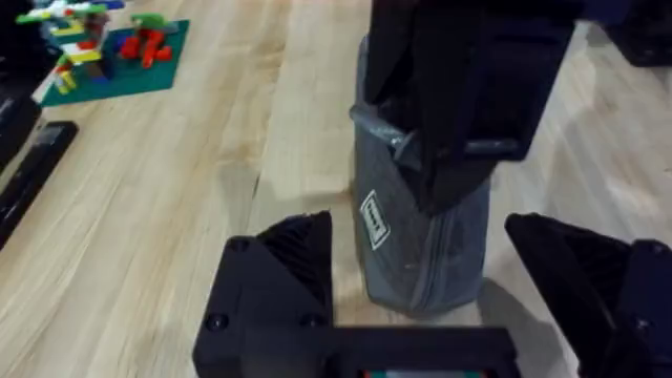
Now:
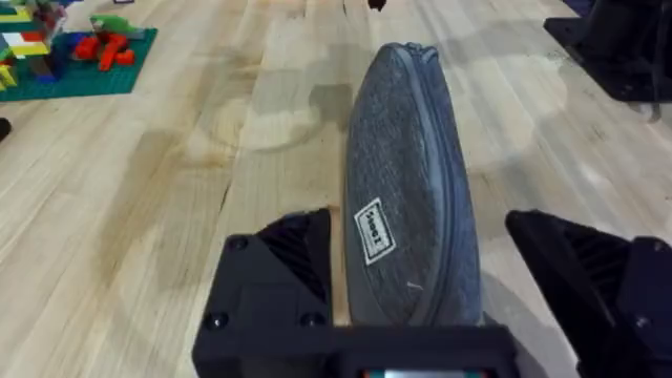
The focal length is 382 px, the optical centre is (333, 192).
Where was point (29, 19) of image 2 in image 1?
[82, 30]
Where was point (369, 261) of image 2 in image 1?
[374, 247]
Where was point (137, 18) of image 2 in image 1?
[170, 8]
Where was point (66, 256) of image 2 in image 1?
[135, 239]
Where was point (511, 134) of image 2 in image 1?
hidden
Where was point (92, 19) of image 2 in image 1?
[133, 18]
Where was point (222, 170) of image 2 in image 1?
[253, 159]
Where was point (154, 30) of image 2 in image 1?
[187, 22]
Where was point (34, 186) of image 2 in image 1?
[103, 180]
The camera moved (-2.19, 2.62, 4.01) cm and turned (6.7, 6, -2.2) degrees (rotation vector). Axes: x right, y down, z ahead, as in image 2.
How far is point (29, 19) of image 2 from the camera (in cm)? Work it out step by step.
In image 1: (82, 30)
Lens distortion: small
With the camera's turn undone = (82, 30) rotated by (-6.7, -6, 2.2) degrees = (40, 60)
Disparity in y = 60 - 19 = 41 px
Pixels from centre = 60 - 192 = -132 px
Depth = (focal length * move down - pixels from centre * move ahead) / disparity = (382 * 2.62 - (-132) * 4.01) / 41 = (1000.84 - (-529.32)) / 41 = 1530.16 / 41 = 37.3 cm
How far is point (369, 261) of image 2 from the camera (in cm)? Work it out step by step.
In image 1: (374, 247)
Lens distortion: small
With the camera's turn undone = (374, 247) rotated by (-6.7, -6, 2.2) degrees = (331, 294)
Disparity in x = 331 - 369 = -38 px
Pixels from centre = 331 - 333 = -2 px
Depth = (focal length * move right - pixels from centre * move ahead) / disparity = (382 * (-2.19) - (-2) * 4.01) / (-38) = (-836.58 - (-8.02)) / (-38) = -828.56 / (-38) = 21.8 cm
